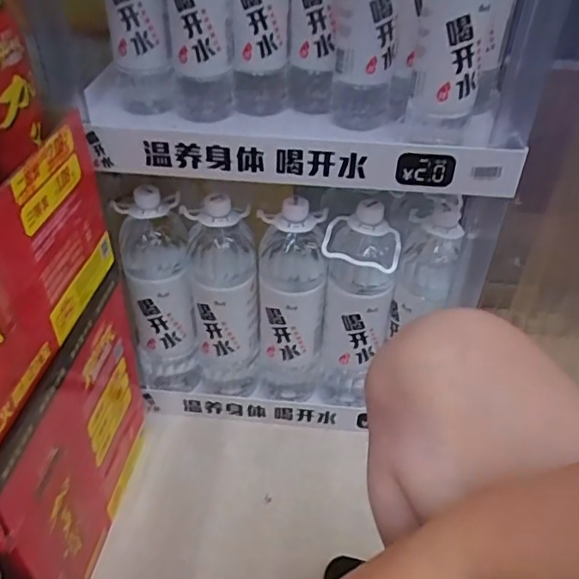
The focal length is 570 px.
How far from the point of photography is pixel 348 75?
25.67 inches

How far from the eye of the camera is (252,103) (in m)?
0.70

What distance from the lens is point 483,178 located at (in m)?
0.59

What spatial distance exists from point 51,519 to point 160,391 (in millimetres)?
325

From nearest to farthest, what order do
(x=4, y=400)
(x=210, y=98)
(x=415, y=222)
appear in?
(x=4, y=400) → (x=210, y=98) → (x=415, y=222)

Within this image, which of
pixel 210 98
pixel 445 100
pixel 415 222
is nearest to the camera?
pixel 445 100

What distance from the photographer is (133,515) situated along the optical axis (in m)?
0.73

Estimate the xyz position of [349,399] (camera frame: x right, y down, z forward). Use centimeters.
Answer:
(9.1, 16.9, 87.2)

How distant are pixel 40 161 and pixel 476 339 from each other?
0.36 meters

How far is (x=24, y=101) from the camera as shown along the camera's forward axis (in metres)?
0.47

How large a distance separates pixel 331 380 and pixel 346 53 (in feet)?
1.58

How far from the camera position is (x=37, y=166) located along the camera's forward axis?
45.6cm

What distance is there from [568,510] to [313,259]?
0.53 metres

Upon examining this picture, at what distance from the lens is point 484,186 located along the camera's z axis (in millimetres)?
597

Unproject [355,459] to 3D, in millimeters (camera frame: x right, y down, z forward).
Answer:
(97, 251, 843)

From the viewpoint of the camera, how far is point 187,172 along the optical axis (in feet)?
2.00

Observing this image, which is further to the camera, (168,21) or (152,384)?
(152,384)

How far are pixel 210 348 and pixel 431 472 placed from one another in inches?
18.98

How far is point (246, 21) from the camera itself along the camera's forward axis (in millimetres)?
628

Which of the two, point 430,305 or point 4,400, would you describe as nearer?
point 4,400

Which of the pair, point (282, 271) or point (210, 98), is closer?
point (210, 98)

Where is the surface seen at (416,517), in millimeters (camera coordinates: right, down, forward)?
(82, 148, 370)
